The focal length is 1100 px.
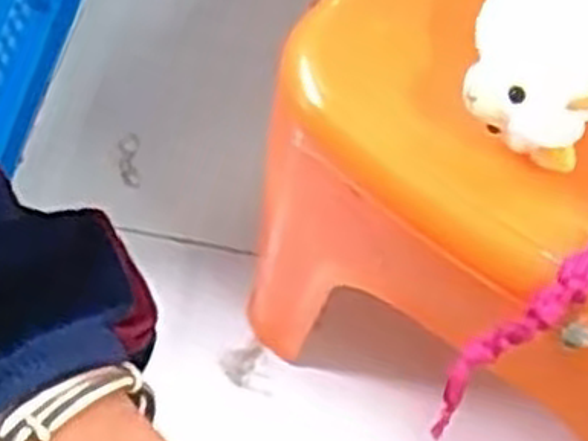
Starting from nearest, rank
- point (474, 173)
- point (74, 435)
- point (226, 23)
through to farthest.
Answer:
1. point (74, 435)
2. point (474, 173)
3. point (226, 23)

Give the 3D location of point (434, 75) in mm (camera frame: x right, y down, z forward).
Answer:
(72, -75, 563)

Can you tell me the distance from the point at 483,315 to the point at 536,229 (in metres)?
0.05

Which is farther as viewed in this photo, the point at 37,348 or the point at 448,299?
the point at 448,299

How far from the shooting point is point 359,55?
57.4 centimetres

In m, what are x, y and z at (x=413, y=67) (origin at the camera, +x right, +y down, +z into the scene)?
(0.062, -0.079, 0.567)

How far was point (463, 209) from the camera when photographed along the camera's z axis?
527mm

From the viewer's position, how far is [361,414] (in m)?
0.82

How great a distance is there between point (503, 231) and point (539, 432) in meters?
0.33

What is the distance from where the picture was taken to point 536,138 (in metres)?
0.51

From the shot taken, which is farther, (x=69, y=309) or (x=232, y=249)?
(x=232, y=249)

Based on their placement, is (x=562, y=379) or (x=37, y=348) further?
(x=562, y=379)

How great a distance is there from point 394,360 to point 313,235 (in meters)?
0.22

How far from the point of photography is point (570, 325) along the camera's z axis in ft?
1.67

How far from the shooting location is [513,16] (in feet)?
1.73

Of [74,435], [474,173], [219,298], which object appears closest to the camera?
[74,435]

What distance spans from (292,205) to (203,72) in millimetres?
345

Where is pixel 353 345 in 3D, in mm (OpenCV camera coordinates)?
(45, 94, 832)

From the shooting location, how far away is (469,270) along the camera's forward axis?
1.737ft

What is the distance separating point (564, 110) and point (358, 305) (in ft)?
1.18

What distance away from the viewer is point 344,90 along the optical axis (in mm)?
563

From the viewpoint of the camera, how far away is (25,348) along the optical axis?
293mm

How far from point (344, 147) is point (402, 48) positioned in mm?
66
